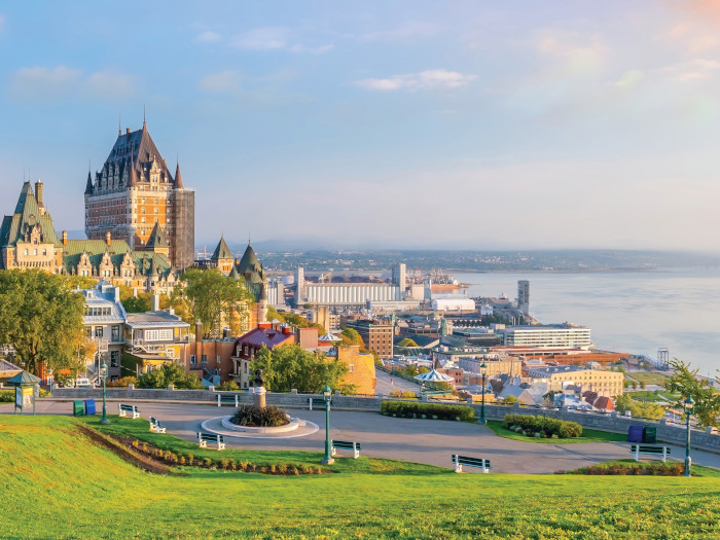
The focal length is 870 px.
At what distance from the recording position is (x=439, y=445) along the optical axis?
101ft

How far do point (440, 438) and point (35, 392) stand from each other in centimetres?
1680

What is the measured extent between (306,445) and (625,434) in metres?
12.3

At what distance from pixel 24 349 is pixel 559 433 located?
29589 mm

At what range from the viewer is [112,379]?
58.8 metres

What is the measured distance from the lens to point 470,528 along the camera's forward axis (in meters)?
13.5

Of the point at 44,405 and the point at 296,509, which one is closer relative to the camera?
the point at 296,509

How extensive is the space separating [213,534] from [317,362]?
109 feet

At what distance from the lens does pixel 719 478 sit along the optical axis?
23.1m

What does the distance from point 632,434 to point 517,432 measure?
12.5 ft

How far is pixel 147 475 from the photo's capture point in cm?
2194

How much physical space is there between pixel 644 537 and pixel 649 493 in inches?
215

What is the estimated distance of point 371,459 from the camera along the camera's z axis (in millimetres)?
27406

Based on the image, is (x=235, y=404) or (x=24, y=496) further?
(x=235, y=404)

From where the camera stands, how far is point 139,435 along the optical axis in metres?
28.8

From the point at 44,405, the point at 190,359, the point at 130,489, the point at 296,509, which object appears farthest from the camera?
the point at 190,359

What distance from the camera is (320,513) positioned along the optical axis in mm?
15479

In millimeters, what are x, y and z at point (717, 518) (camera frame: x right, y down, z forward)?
(5082, 3644, 13954)

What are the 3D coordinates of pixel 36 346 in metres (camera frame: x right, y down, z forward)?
(-18.34, 4.37, 46.89)

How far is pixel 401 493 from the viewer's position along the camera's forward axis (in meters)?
19.2

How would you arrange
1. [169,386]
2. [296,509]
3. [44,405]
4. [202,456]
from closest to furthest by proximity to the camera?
[296,509], [202,456], [44,405], [169,386]

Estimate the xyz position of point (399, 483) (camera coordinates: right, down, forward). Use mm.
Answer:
(857, 5129, 21341)
